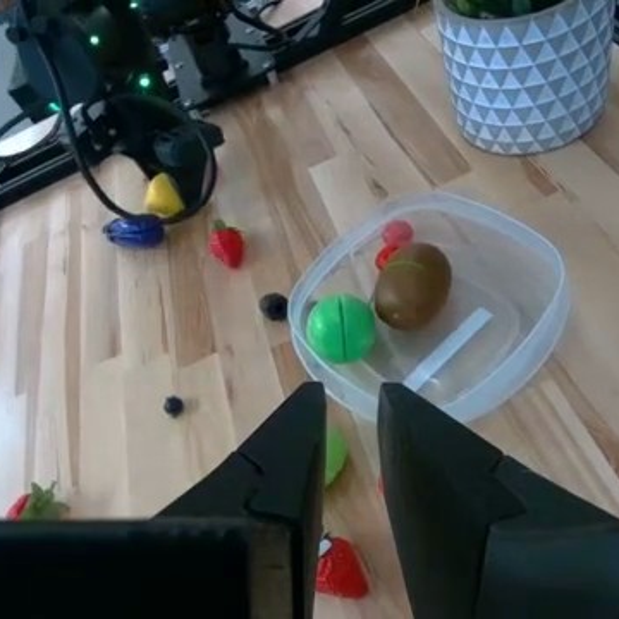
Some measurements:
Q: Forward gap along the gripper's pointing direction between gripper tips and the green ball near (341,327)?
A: 25.2 centimeters
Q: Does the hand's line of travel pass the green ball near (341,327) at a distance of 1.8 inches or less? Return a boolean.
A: False
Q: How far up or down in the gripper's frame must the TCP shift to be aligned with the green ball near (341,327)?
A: 8.0 centimeters down
